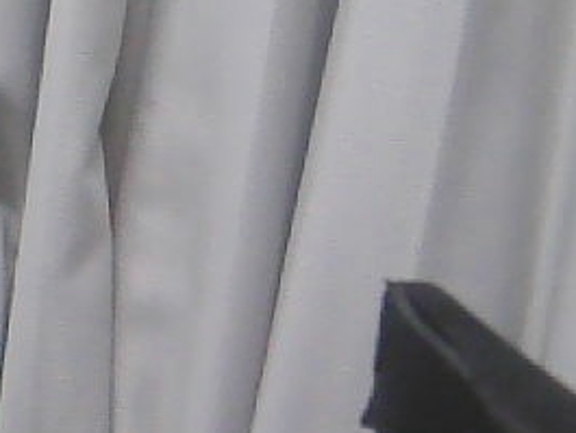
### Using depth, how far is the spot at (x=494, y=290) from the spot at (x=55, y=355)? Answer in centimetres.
27.8 cm

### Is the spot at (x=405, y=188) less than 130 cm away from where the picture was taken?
yes

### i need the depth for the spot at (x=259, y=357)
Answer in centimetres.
69.5 cm

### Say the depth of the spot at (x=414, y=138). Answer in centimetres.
65.3 cm

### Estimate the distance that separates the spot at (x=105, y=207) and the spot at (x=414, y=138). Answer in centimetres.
19.6 cm

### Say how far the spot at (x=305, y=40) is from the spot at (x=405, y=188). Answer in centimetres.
10.8 cm

